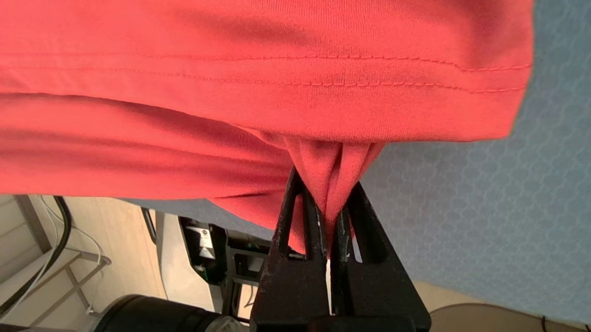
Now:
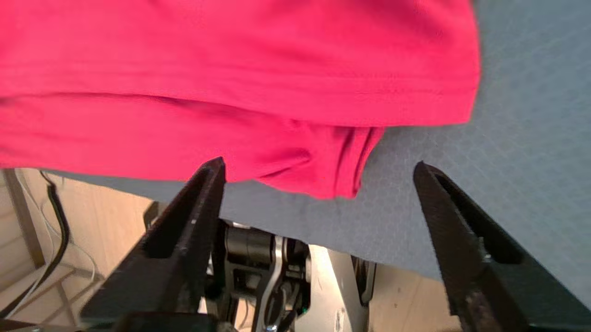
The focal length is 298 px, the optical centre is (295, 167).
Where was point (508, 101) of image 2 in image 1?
[560, 96]
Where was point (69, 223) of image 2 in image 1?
[70, 210]
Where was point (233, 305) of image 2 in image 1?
[237, 289]
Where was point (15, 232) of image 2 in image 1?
[18, 220]
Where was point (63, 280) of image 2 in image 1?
[71, 263]
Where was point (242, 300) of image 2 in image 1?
[245, 285]
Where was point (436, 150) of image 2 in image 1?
[458, 158]
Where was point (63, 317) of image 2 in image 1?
[75, 298]
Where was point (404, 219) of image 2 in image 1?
[415, 234]
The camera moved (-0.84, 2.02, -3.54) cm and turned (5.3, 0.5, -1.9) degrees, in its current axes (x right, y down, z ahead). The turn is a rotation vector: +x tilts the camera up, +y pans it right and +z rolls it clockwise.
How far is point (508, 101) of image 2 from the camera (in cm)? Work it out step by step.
Same point in image 1: (560, 96)
Lens distortion: small
Corrected for the turn = (560, 96) rotated by (-5.3, -0.5, 1.9) degrees = (553, 134)
Shift in x = 553 − 508 = 45 px
Pixels from centre = 553 − 295 = 258 px
Depth = (focal length × move right − pixels from centre × move ahead) / shift = (298 × (-0.84) − 258 × (-3.54)) / 45 = (-250.32 − (-913.32)) / 45 = 663 / 45 = 14.7 cm
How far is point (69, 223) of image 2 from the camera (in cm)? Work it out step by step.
Same point in image 1: (70, 210)
Lens distortion: small
Corrected for the turn = (70, 210) rotated by (-5.3, -0.5, 1.9) degrees = (60, 231)
Shift in x = 60 − 69 = -9 px, too small to triangulate
Estimated depth ≈ 129.3 cm
